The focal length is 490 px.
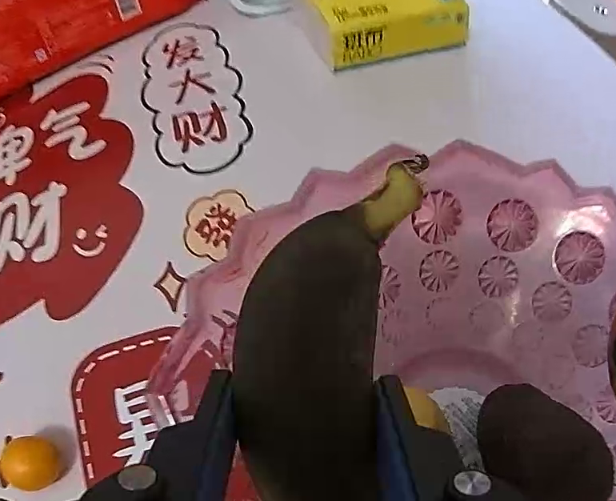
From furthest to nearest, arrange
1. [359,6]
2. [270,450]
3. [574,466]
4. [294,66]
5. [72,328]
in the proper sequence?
[294,66]
[359,6]
[72,328]
[574,466]
[270,450]

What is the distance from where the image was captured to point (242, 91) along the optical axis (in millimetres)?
391

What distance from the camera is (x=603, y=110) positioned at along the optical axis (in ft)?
1.201

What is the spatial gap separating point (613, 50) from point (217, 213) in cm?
121.2

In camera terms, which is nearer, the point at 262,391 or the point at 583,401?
the point at 262,391

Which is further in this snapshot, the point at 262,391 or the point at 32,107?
the point at 32,107

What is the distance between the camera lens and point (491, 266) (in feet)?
0.849

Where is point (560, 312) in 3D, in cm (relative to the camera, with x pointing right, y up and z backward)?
(13.9, -3.3, -24.4)

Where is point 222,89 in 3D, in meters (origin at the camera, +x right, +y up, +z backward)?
(-0.071, 0.136, -0.394)

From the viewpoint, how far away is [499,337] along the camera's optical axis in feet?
0.838

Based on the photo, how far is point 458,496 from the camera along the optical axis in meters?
0.072

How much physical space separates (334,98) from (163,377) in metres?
0.268

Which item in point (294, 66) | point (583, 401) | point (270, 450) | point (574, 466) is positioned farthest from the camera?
point (294, 66)

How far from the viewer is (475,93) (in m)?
0.377

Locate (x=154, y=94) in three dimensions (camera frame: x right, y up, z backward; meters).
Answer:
(-0.132, 0.136, -0.398)

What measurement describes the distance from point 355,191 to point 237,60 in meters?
0.236

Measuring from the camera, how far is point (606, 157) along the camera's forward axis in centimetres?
33.6

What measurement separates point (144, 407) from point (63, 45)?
14.43 inches

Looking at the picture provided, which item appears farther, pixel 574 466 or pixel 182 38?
pixel 182 38

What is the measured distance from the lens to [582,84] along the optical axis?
0.385m

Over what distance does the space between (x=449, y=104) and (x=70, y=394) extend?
0.342 meters

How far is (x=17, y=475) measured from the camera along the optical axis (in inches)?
8.21

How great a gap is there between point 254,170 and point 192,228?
0.061m
